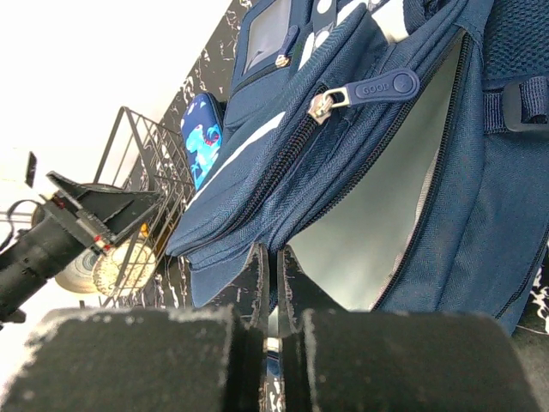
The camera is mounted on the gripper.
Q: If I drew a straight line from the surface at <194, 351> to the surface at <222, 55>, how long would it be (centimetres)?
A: 66.1 cm
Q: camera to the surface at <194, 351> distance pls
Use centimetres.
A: 3.2 cm
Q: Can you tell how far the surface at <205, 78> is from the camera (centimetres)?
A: 65.2 cm
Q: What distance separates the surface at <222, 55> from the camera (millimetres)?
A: 615 mm
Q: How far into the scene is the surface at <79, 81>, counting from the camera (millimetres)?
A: 634 mm
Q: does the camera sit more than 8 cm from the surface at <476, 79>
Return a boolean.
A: true
